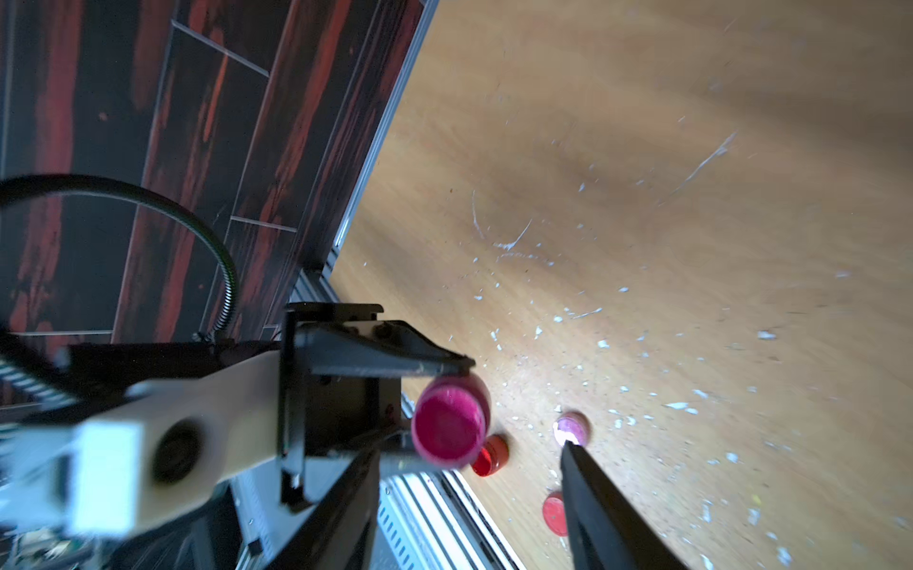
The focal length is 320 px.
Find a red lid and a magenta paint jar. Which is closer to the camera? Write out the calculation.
Red lid: at (553, 507), depth ≈ 31.6 cm
Magenta paint jar: at (451, 418), depth ≈ 13.0 cm
Compare the depths: 13.0 < 31.6
Closer to the camera: magenta paint jar
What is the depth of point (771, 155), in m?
0.240
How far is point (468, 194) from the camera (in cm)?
41.9
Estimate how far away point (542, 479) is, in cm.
33.3
